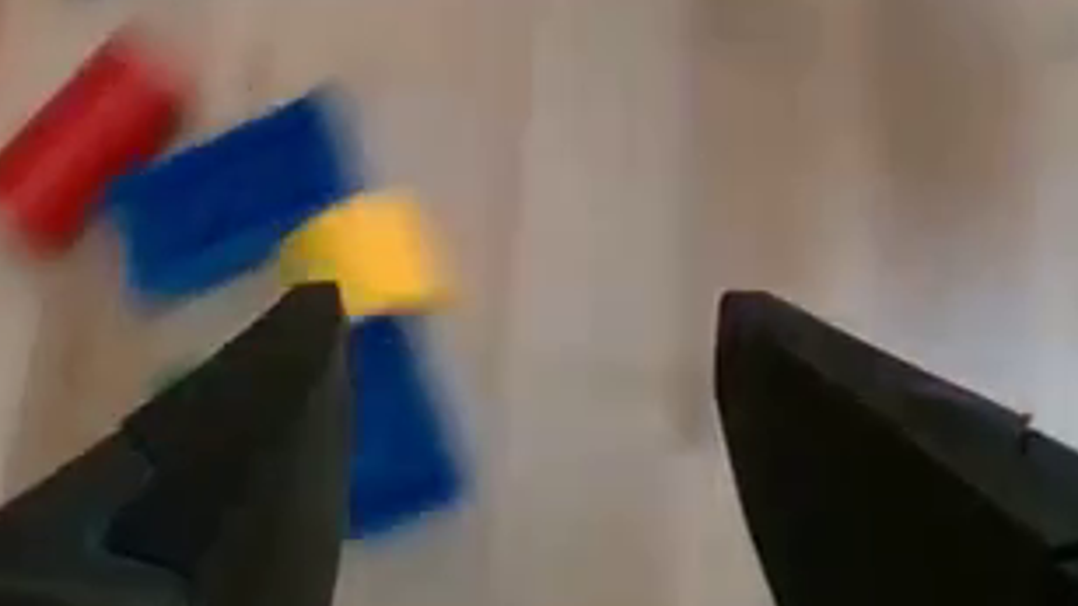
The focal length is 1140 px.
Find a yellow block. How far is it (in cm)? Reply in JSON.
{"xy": [362, 250], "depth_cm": 28.0}
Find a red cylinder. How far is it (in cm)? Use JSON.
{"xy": [106, 127], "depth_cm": 30.3}
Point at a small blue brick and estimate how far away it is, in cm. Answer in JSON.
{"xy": [204, 208], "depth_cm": 29.1}
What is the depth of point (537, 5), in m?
0.32
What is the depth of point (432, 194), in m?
0.30
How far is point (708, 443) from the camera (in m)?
0.27
